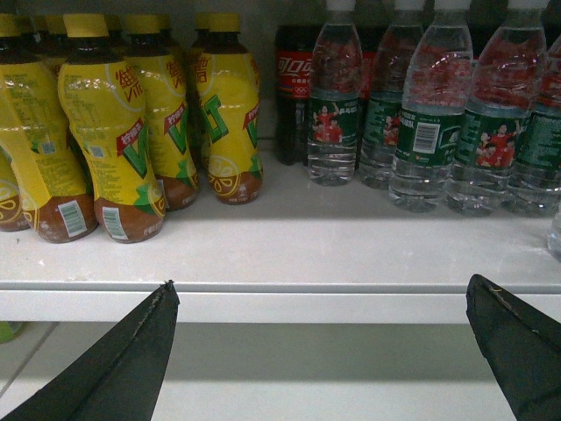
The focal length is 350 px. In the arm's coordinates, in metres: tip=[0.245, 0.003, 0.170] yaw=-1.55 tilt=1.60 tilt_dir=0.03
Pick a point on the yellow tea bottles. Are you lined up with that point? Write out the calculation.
Yellow tea bottles: pixel (115, 141)
Going straight down, the gripper lands: below the picture
Gap right in the picture ~ -0.158 m
Gap up in the picture ~ 0.223 m
Picture right, in the arm's axes = (cos(yaw), sin(yaw)) = (cos(-1.55), sin(-1.55)) = (0.021, -1.000)
Picture up, in the arm's axes = (-sin(yaw), cos(yaw)) = (1.000, 0.021)
Move = gap right * picture right + gap up * picture up = -0.158 * (0.021, -1.000) + 0.223 * (1.000, 0.021) = (0.220, 0.163) m
New position = tip + move = (0.245, 0.003) + (0.220, 0.163) = (0.465, 0.166) m
Distance to move = sqrt(0.220**2 + 0.163**2) = 0.274 m
Lined up (within 0.02 m)? 0.274 >= 0.02, so no
